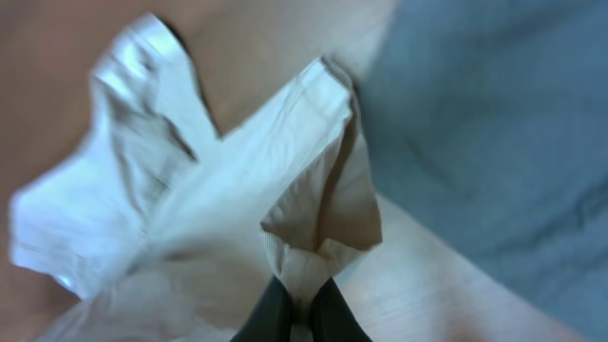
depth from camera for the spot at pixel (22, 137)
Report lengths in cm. 45.3
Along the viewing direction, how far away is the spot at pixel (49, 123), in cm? 43.2
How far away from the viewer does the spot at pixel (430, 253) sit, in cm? 33.4
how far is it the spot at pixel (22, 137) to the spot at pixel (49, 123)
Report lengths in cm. 6.4
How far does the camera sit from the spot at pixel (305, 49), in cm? 31.2
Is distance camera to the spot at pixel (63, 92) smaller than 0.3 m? no
